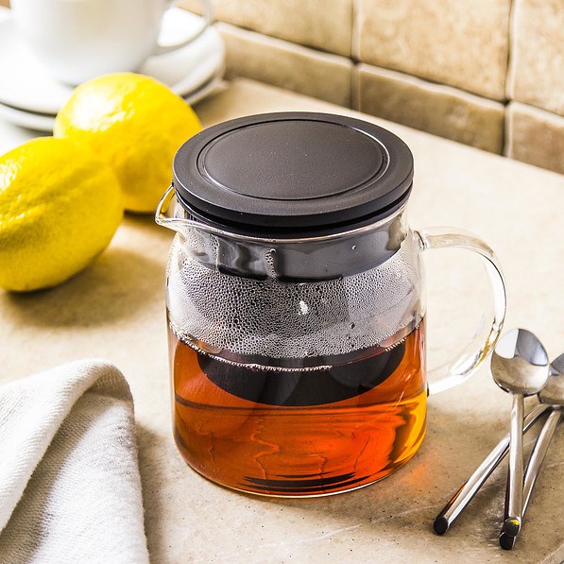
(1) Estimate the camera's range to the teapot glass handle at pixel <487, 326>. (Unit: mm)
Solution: Roughly 586 mm.
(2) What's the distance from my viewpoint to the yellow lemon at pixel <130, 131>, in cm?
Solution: Somewhere near 72.7 cm.
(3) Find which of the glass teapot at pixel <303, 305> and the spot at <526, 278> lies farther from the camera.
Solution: The spot at <526, 278> is the farther one.
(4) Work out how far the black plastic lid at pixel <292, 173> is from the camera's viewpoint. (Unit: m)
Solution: About 0.530 m from the camera.
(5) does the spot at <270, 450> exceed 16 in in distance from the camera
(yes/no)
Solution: Yes
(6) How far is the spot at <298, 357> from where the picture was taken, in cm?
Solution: 53.4 cm or so.
